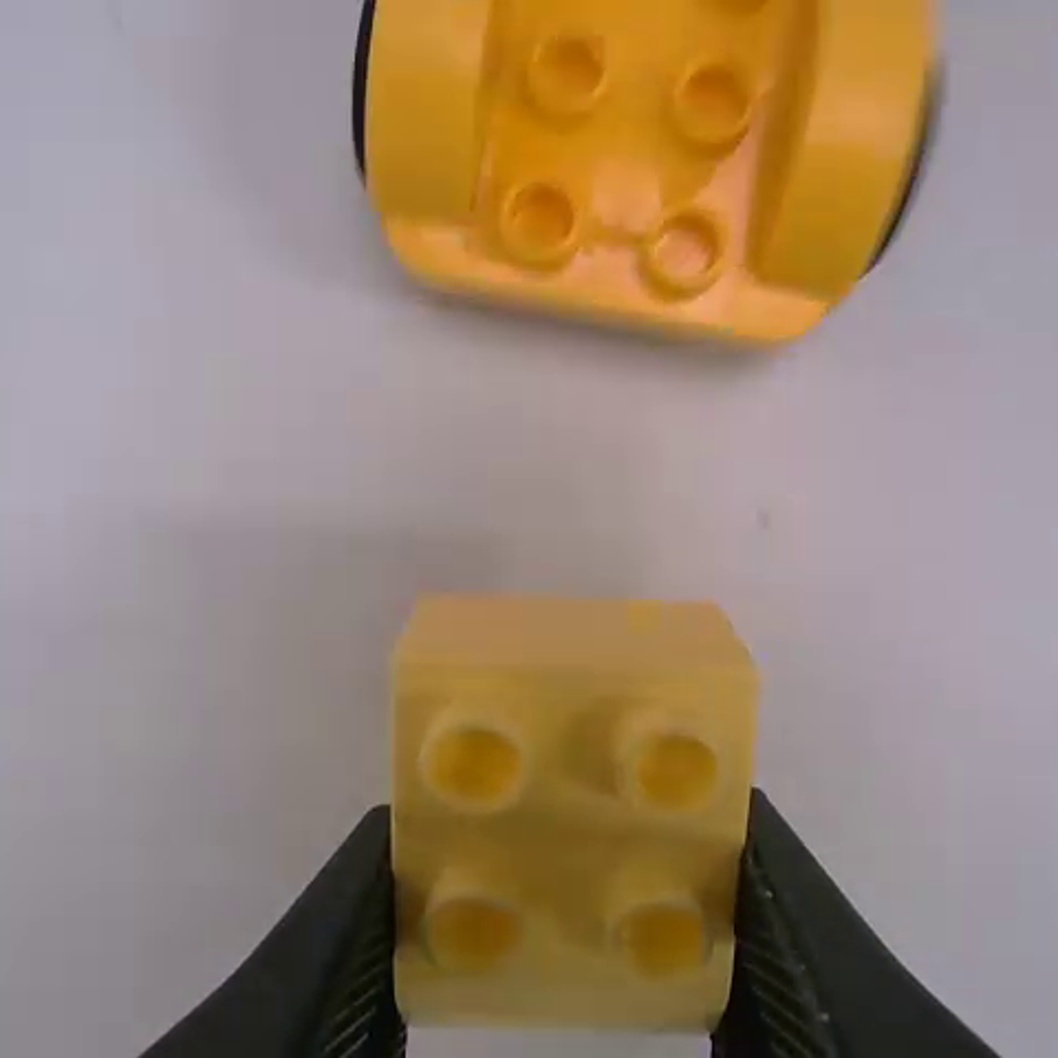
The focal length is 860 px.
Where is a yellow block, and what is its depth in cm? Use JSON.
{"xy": [651, 164], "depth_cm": 9.5}
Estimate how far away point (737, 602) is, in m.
0.120
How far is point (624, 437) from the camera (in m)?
0.118
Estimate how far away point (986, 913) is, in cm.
12.3
